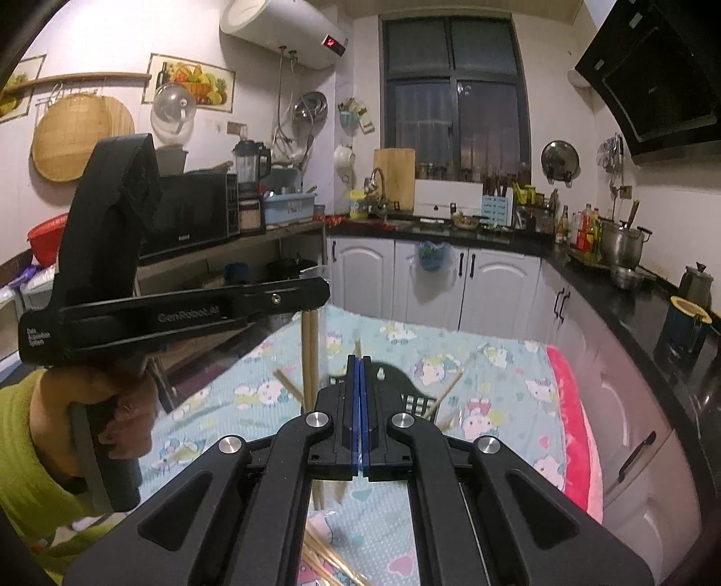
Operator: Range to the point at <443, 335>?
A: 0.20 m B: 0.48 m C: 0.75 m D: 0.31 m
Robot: C
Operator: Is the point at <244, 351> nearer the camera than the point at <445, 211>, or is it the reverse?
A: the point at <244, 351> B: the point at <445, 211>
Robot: A
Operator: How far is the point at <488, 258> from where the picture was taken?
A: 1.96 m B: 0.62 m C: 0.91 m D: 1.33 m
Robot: D
